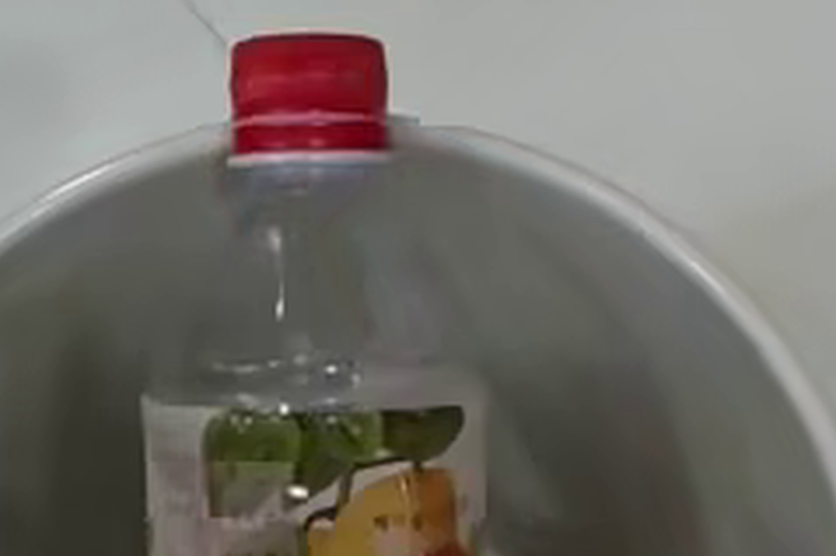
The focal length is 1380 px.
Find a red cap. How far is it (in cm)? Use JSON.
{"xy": [278, 89], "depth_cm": 25.7}
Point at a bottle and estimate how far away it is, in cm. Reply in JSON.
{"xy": [313, 470], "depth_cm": 24.4}
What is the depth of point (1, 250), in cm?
28.4
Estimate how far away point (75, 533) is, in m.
0.341
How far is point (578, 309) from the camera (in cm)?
30.8
